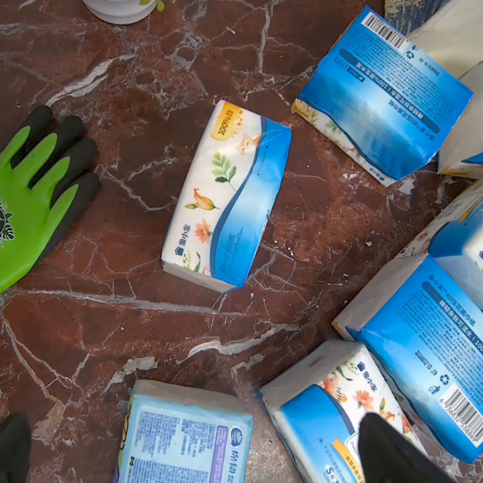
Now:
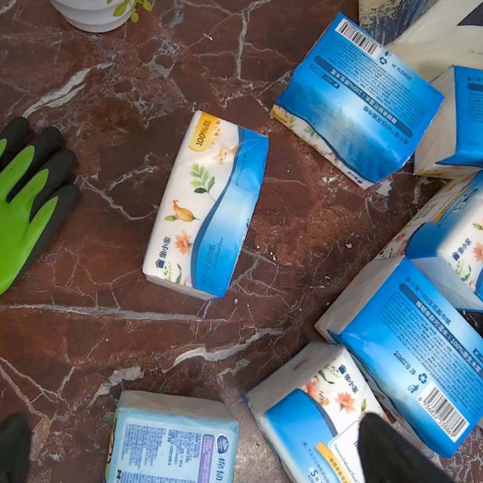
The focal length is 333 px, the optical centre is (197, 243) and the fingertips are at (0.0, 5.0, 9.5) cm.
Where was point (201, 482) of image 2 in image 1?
[213, 474]
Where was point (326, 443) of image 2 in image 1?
[343, 440]
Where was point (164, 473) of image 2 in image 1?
[177, 463]
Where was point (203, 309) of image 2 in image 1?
[218, 301]
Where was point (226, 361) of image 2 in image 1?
[241, 355]
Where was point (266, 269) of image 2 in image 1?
[284, 264]
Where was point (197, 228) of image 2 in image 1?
[217, 217]
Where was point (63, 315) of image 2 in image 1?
[80, 302]
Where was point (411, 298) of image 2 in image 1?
[434, 297]
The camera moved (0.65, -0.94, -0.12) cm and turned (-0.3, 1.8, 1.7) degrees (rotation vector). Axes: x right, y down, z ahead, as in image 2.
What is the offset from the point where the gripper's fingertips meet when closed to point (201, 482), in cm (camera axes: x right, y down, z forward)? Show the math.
In image 1: (213, 474)
Lens distortion: small
With the camera's turn undone = (213, 474) rotated by (0.3, -1.8, -1.7) degrees = (209, 471)
Parallax in y = 471 - 482 = -11 px
Pixels from centre = 471 - 243 = 228 px
Depth = (focal length * move down - pixels from centre * move ahead) / parallax = (333 * (-0.94) - 228 * (-0.12)) / (-11) = (-313.02 - (-27.36)) / (-11) = -285.66 / (-11) = 26.0 cm
Right of the camera: about 0.3 cm
Down from the camera: about 17.5 cm
From the fingertips = (right, down, depth) - fingertips = (0.3, 17.5, 26.0) - (0.0, 5.0, 9.5) = (0.3, 12.5, 16.5) cm
Between the fingers? no
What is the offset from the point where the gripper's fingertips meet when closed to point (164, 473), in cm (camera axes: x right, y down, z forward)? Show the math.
In image 1: (177, 463)
Lens distortion: small
With the camera's turn undone = (177, 463) rotated by (0.3, -1.8, -1.7) degrees = (173, 462)
Parallax in y = 462 - 473 = -11 px
Pixels from centre = 462 - 243 = 219 px
Depth = (focal length * move down - pixels from centre * move ahead) / parallax = (333 * (-0.94) - 219 * (-0.12)) / (-11) = (-313.02 - (-26.28)) / (-11) = -286.74 / (-11) = 26.1 cm
Right of the camera: about -2.6 cm
Down from the camera: about 16.9 cm
From the fingertips = (right, down, depth) - fingertips = (-2.6, 16.9, 26.1) - (0.0, 5.0, 9.5) = (-2.6, 11.9, 16.6) cm
Between the fingers? no
